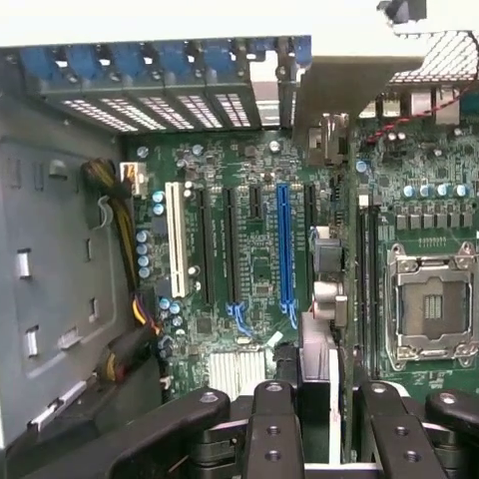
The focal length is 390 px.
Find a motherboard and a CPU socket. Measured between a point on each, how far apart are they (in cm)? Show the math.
Motherboard: at (233, 205), depth ~ 29.8 cm
CPU socket: at (432, 291), depth ~ 31.0 cm
Offset across the image ~ 17.0 cm
Depth offset = 31.0 - 29.8 = 1.2 cm
Straight-line distance = sqrt(offset across the image**2 + depth offset**2) = sqrt(17.0**2 + 1.2**2) = 17.0 cm
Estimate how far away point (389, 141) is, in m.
0.301
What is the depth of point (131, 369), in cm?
25.9
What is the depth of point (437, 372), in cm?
31.8
